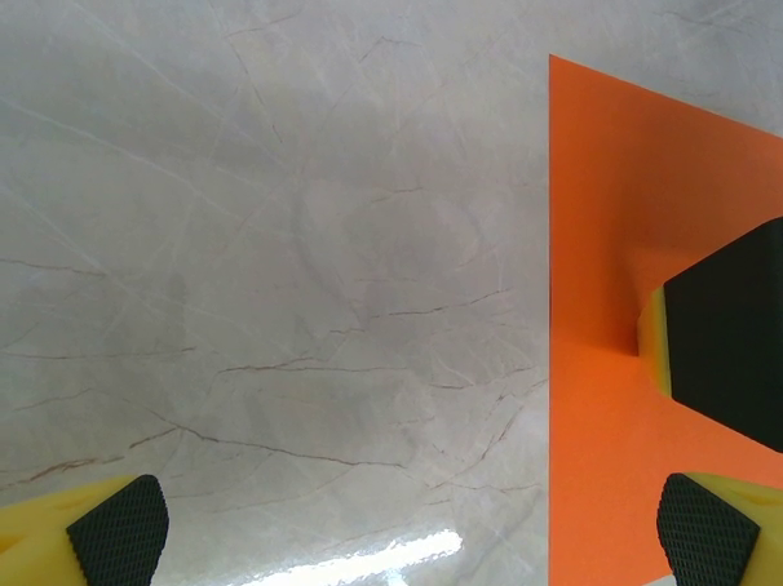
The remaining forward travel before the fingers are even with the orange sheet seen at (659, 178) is 0.133 meters.
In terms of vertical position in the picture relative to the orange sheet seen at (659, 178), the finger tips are further down.
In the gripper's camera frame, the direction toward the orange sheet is up.
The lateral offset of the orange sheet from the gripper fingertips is 0.100 meters right.
